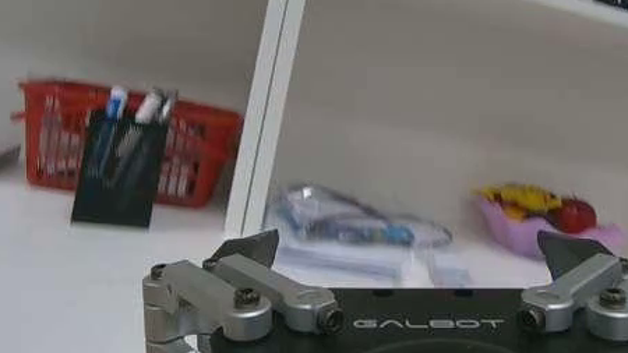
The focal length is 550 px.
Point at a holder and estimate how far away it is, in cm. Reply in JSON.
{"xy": [119, 168], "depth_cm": 53.0}
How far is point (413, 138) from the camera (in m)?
0.875
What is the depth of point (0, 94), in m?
0.741
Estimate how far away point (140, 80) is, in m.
0.779
